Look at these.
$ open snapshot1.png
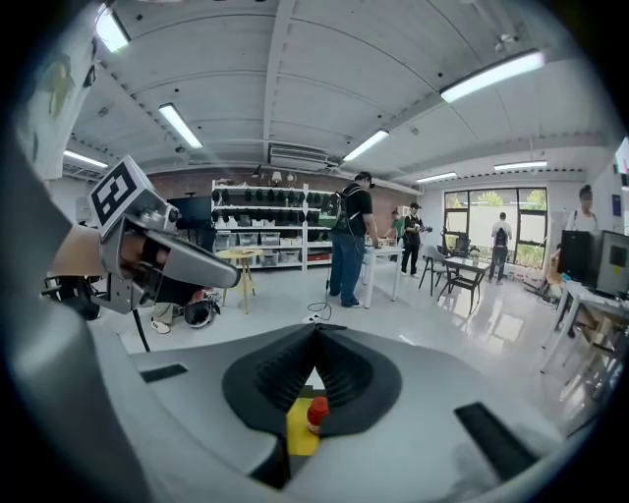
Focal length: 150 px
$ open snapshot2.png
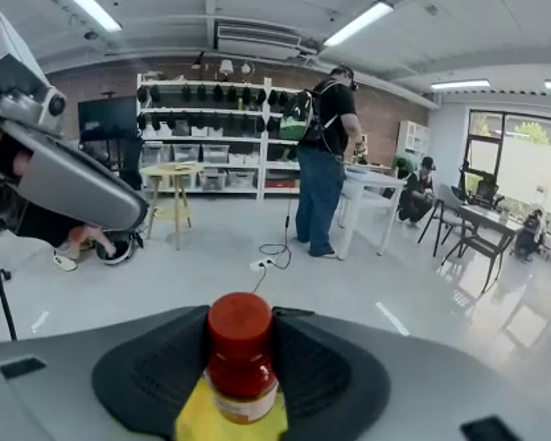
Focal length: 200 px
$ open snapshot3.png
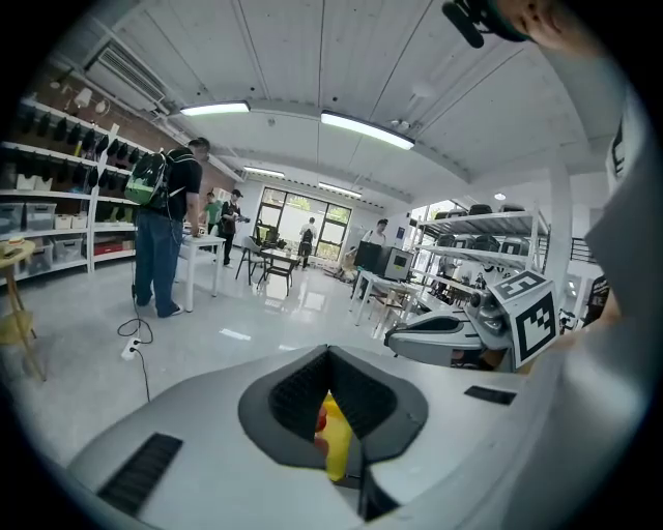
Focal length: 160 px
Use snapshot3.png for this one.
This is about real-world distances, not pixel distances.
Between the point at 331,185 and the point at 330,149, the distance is 116 cm.
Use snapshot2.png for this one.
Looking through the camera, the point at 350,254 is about 204 cm away.
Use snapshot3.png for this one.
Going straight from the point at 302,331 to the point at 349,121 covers 256 cm.
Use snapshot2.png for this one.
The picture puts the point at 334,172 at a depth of 156 cm.
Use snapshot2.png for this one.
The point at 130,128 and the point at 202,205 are 185 cm apart.
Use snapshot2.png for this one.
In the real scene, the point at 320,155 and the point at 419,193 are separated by 239 cm, point to point.
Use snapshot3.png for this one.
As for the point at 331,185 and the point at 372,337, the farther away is the point at 331,185.
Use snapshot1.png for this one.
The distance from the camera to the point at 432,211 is 445 cm.
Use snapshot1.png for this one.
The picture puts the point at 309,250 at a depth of 374 cm.
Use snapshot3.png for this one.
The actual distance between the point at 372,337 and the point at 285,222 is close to 408 cm.
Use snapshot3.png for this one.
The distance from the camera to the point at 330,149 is 271 cm.
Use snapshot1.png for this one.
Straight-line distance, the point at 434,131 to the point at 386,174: 259 cm.
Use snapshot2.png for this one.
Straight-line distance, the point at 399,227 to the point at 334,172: 201 cm.
